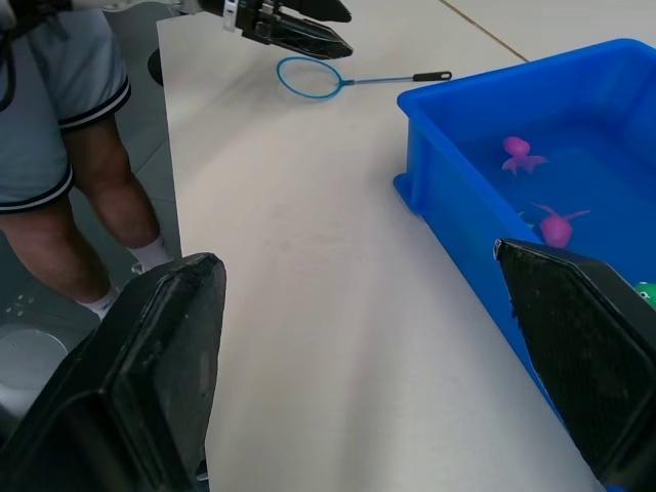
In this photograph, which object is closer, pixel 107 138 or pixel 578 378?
pixel 578 378

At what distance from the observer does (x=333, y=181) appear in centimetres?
34.3

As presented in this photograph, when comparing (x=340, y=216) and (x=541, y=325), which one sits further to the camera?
(x=340, y=216)

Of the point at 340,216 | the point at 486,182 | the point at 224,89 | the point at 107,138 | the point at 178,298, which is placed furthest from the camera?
the point at 107,138

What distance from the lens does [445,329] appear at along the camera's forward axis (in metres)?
0.249

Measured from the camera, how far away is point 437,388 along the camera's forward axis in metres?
0.226

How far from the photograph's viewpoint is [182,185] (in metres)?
0.353

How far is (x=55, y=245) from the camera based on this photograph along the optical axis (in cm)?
76.1

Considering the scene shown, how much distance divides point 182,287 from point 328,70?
0.424 meters

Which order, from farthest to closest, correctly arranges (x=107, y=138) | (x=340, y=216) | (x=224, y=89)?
(x=107, y=138) > (x=224, y=89) > (x=340, y=216)

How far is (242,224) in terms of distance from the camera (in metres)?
0.320

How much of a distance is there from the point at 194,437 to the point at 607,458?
0.225 ft

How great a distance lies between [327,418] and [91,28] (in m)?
0.657

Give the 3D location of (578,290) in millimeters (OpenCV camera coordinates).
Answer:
(43, 8, 69)

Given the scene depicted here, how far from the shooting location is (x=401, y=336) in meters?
0.249

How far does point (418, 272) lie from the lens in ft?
0.912

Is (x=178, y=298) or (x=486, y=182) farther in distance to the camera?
(x=486, y=182)

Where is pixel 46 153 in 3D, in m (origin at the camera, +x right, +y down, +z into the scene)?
(-0.433, -0.138, 0.610)

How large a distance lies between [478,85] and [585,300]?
0.795 ft

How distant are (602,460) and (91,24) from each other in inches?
29.35

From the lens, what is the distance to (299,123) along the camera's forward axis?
0.396 meters

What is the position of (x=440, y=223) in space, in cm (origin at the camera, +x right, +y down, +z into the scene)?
(7.7, -1.3, 27.7)
